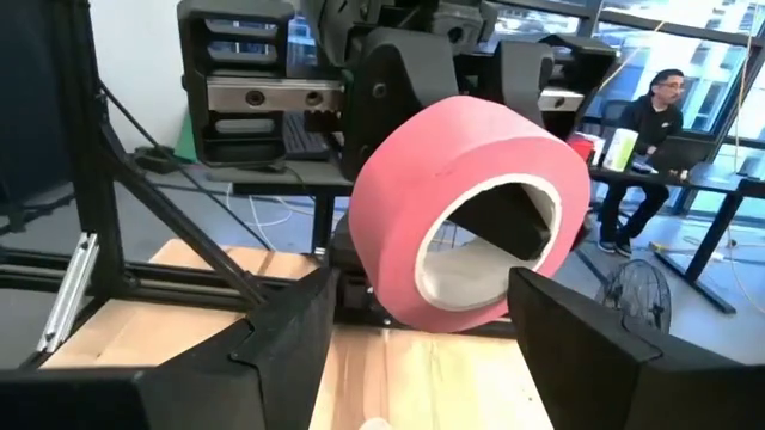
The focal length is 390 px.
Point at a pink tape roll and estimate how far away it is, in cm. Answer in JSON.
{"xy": [469, 147], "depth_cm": 8.0}
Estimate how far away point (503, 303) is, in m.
0.110
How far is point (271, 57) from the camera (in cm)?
12.7
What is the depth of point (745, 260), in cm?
326.2
